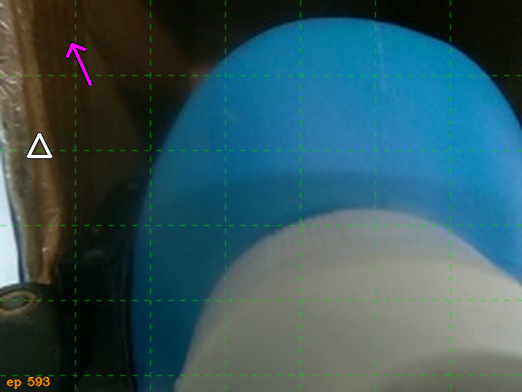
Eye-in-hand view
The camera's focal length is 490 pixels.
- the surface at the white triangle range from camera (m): 0.07
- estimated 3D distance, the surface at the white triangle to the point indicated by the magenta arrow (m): 0.02
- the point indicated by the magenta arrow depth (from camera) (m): 0.08
